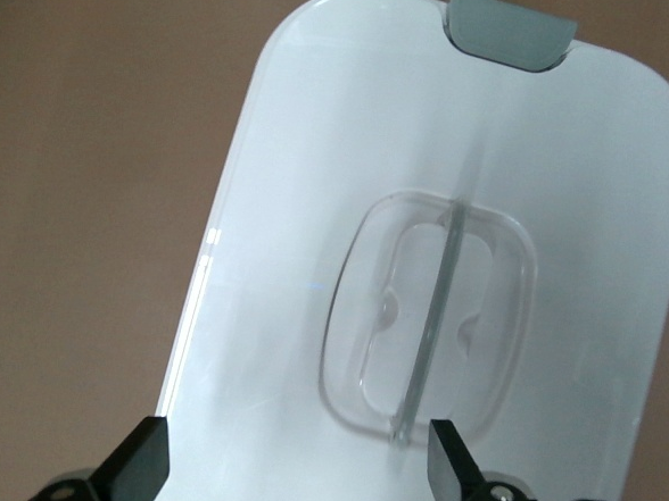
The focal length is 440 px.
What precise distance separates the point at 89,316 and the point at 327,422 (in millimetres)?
248

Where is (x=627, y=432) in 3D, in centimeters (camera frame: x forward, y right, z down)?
(22.1, 14.8, 9.2)

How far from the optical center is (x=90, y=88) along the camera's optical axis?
370mm

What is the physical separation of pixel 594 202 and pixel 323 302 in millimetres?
146

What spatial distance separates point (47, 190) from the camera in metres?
0.365

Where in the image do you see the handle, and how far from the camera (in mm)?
(429, 316), 220 mm

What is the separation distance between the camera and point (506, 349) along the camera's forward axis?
8.66 inches

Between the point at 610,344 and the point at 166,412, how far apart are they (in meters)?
0.225

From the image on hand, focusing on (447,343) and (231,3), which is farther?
(231,3)

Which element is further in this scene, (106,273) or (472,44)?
(106,273)

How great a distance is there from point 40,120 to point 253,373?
1.013 feet

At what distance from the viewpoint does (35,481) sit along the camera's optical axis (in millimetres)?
351

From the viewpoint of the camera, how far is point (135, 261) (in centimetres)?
36.3

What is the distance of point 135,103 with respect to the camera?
0.371 m

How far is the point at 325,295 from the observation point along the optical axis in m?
0.219

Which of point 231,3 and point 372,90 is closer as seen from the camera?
point 372,90

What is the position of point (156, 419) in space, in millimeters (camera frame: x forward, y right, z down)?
(141, -58, 56)

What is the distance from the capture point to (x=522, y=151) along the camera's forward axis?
0.224 metres
